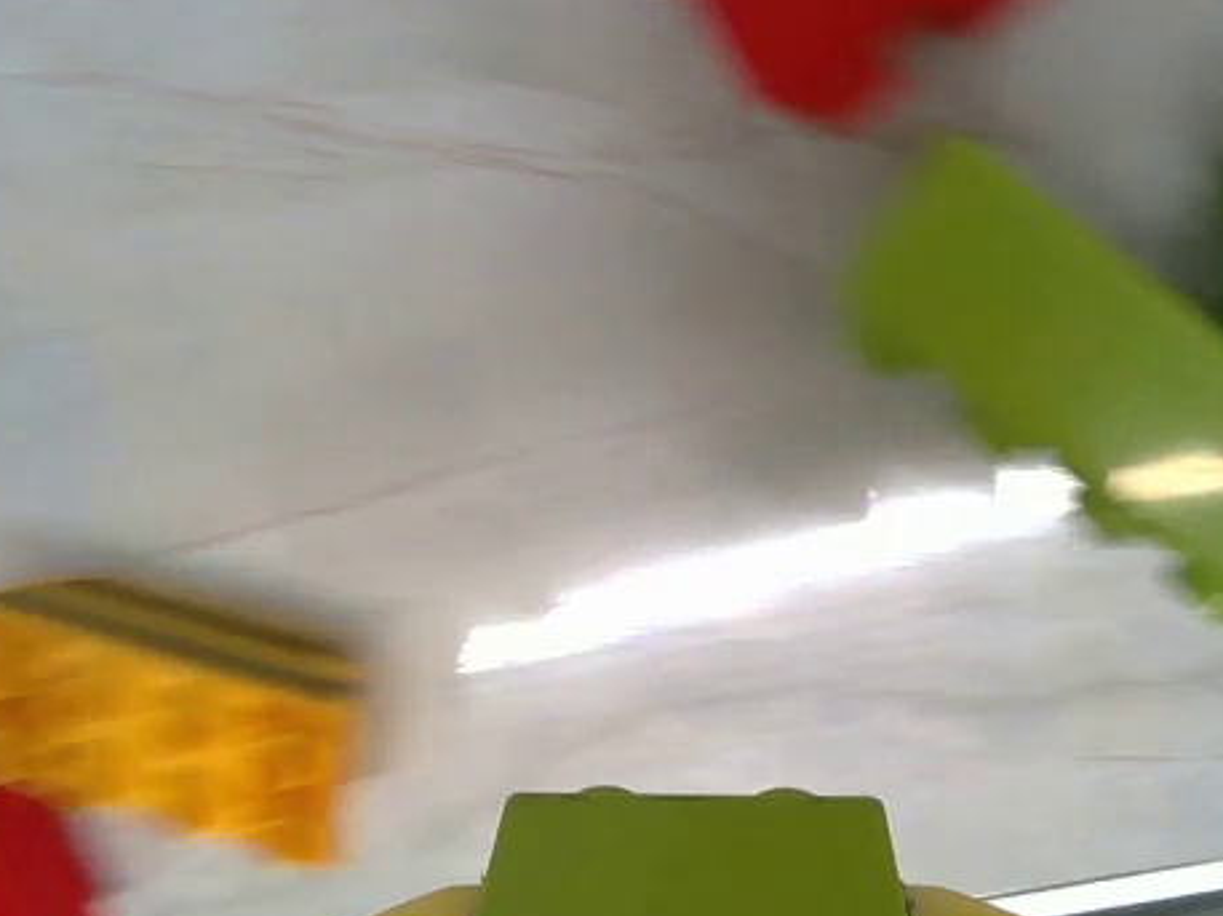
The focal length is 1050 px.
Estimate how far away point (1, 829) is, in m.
0.181
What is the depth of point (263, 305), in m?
0.149
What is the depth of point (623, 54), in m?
0.127
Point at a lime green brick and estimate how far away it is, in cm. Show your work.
Location: (1077, 361)
Edge pixels: (1079, 474), (1199, 314)
Size in the image = sqrt((1199 - 1079)^2 + (474 - 314)^2) = 200 px
Actual size: about 1.9 cm
Depth = focal length * actual size / size in the image = 1050 * 1.9 / 200 = 10.0 cm
